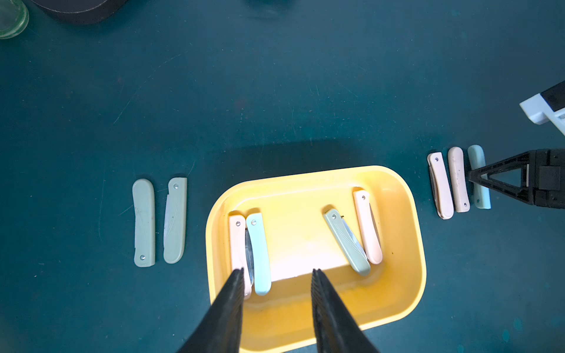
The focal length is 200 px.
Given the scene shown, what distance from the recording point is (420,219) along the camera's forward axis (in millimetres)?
303

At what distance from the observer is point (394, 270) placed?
260 mm

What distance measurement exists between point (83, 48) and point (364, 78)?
399 mm

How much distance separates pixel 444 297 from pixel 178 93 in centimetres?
47.6

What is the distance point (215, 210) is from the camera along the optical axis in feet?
0.67

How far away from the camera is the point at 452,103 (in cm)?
33.4

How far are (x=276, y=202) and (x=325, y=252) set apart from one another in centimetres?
9.4

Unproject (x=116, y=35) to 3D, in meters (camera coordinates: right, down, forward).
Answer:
(-0.223, -0.174, 0.268)

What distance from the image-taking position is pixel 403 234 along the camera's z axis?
0.815 feet

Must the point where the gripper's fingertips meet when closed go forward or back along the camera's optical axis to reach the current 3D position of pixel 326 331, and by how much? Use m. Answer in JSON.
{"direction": "back", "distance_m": 0.026}

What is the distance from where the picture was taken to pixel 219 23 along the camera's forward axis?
0.954 ft

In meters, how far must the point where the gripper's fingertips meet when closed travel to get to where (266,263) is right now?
0.17

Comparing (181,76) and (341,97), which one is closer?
(181,76)

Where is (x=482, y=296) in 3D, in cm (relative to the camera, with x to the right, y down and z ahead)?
(31.3, 18.0, 30.4)

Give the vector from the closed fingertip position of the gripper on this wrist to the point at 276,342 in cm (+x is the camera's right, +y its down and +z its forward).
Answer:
(-0.4, 11.1, 10.4)

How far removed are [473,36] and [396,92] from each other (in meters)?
0.20

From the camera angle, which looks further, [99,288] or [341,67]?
[341,67]

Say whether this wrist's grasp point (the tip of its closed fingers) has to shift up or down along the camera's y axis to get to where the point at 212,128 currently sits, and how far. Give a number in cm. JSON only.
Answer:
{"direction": "up", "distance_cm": 10.6}

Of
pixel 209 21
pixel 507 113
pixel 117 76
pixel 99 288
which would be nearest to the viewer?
pixel 99 288

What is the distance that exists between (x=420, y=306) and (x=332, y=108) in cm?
30.1

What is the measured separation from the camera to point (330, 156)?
293mm

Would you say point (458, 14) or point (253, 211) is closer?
point (253, 211)

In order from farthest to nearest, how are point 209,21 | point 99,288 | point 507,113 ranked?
point 507,113 → point 209,21 → point 99,288

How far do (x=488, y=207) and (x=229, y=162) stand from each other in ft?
1.30

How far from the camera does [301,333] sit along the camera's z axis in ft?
0.68

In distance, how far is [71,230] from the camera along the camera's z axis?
23.6cm

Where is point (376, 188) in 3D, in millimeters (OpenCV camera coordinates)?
(133, 22, 274)
